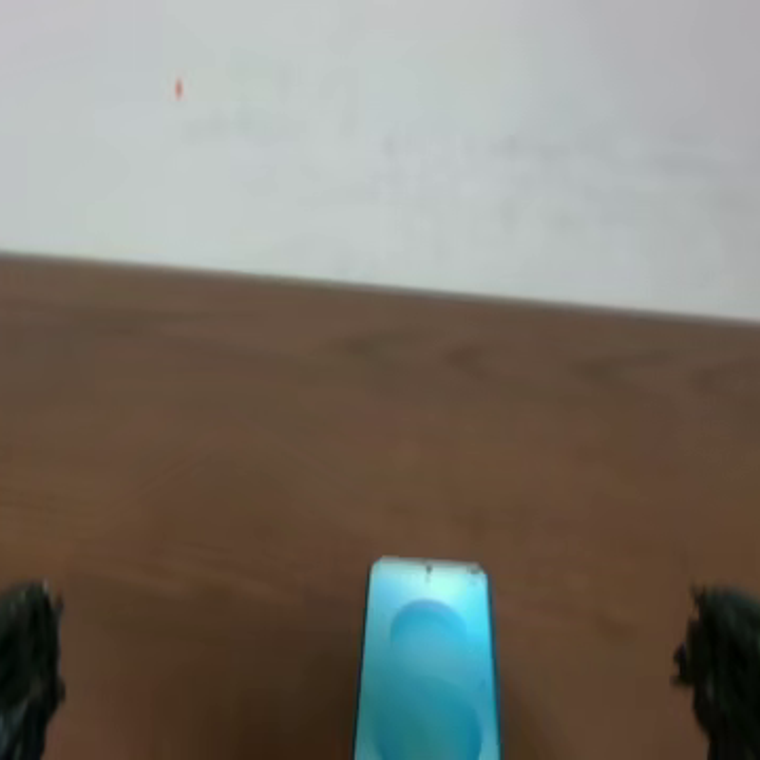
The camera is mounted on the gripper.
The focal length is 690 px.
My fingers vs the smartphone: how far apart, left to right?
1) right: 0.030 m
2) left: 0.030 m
1
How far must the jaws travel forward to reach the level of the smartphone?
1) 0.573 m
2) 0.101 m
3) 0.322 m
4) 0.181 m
4
